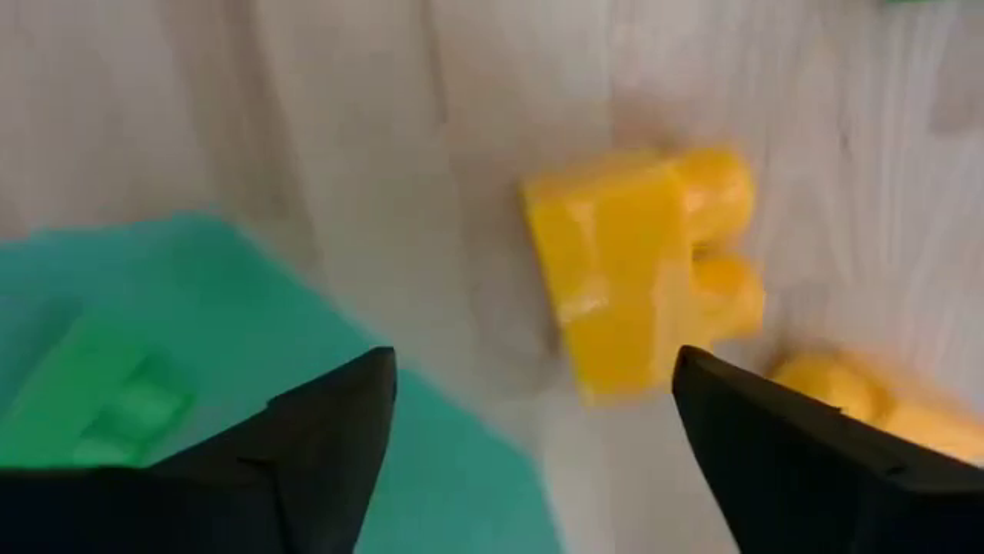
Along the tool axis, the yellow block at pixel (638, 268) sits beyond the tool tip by 39 millimetres.
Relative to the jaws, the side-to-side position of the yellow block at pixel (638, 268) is 31 millimetres right.
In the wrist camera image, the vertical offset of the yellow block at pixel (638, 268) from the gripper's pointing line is 8 millimetres up.
